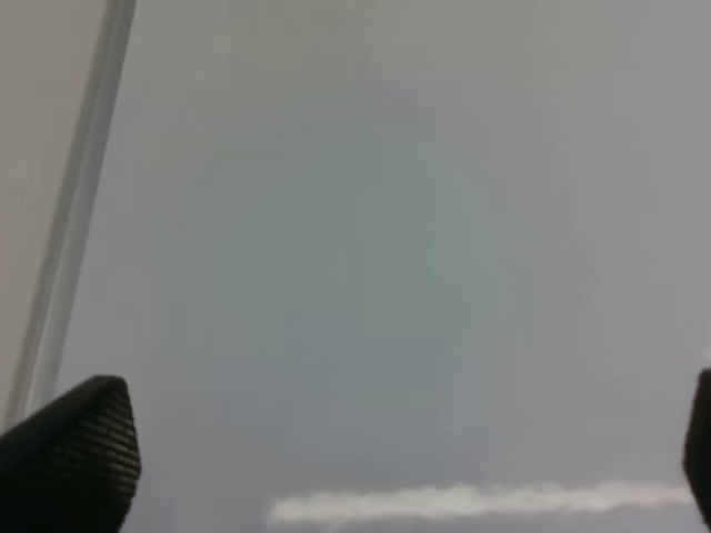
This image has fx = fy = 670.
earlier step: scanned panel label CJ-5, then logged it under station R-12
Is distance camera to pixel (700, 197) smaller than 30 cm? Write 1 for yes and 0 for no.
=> 0
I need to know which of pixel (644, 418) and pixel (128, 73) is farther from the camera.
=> Pixel (128, 73).
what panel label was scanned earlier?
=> the panel label scanned earlier was CJ-5.
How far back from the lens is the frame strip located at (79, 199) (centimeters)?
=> 43.0 cm.
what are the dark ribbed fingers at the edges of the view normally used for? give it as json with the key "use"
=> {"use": "gripping and holding objects"}
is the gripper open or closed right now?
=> the gripper is open, with its two fingers far apart.
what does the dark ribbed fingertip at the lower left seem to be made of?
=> black rubber or plastic
